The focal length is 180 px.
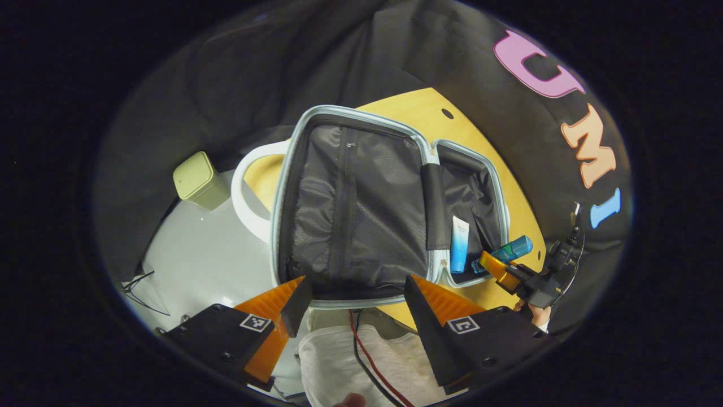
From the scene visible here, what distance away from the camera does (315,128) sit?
267 mm

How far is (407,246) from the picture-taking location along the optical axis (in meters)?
0.247

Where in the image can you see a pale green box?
[199,181]

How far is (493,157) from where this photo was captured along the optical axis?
536 millimetres

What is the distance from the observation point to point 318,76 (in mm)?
608

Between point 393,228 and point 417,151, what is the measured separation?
0.550 ft

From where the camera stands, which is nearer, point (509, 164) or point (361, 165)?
point (361, 165)

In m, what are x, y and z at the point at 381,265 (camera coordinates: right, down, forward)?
(0.028, 0.091, 0.230)

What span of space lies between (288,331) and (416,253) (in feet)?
0.694

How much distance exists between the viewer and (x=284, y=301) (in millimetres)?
94

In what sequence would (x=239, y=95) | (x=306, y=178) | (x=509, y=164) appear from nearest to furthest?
(x=306, y=178) → (x=239, y=95) → (x=509, y=164)

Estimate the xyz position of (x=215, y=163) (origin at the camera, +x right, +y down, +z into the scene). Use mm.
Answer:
(-792, -264, 725)

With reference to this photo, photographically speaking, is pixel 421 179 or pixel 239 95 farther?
pixel 239 95

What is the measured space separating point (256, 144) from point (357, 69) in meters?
0.698

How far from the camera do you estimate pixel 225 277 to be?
0.723 m

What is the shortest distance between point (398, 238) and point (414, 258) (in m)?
0.042

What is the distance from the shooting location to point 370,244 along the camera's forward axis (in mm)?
233

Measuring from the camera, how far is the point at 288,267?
0.185 meters
